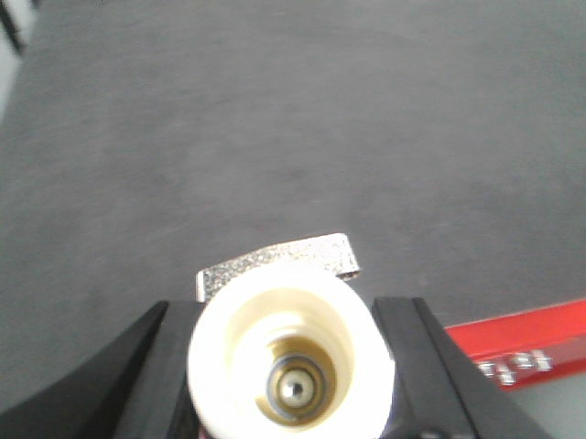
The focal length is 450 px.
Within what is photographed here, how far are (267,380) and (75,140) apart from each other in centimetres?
53.6

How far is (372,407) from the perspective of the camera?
82 mm

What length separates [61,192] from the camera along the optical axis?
508 millimetres

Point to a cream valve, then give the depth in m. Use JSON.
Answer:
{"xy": [291, 339], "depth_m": 0.111}

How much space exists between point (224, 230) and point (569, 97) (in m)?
0.465

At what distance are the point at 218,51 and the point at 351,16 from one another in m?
0.218

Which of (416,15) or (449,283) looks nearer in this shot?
(449,283)

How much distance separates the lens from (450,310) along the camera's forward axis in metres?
0.394

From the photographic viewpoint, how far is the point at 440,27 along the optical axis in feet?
2.236

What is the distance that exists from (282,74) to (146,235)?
30.4 cm

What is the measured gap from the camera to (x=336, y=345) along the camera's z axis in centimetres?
10.3

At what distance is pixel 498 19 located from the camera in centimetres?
69.1

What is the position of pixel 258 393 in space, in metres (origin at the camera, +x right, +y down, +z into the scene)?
(-0.005, 0.044, 0.102)

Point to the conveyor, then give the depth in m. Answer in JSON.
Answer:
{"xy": [276, 120], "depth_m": 0.572}

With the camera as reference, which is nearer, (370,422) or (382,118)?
(370,422)

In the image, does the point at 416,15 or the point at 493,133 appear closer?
the point at 493,133

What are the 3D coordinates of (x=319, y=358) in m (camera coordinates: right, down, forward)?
(0.009, 0.039, 0.110)

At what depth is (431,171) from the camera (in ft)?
1.639

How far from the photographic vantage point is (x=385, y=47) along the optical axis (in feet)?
2.166
